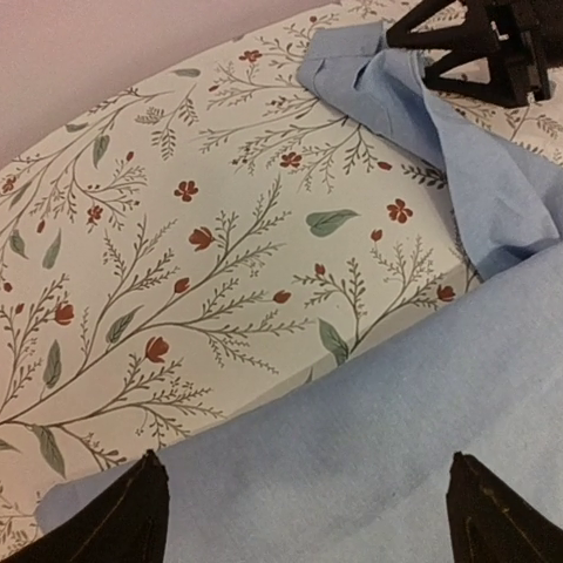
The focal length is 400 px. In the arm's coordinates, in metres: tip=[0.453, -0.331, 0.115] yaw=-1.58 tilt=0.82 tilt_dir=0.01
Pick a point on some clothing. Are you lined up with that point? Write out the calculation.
Clothing: pixel (547, 375)
Going straight down, the gripper lands at: (312, 453)
Offset right in the picture ≈ 0.136 m
Offset up in the picture ≈ 0.034 m
Picture right, in the arm's axes = (cos(yaw), sin(yaw)) = (cos(-1.58), sin(-1.58)) = (-0.009, -1.000)
Picture up, in the arm's axes = (-sin(yaw), cos(yaw)) = (1.000, -0.009)
Move = offset right × picture right + offset up × picture up = 0.136 × (-0.009, -1.000) + 0.034 × (1.000, -0.009) = (0.033, -0.136) m
New position = tip + move = (0.453, -0.331) + (0.033, -0.136) = (0.486, -0.467) m
Length of the move = √(0.033² + (-0.136)²) = 0.140 m
Lined up (within 0.02 m)? 0.140 ≥ 0.02, so no
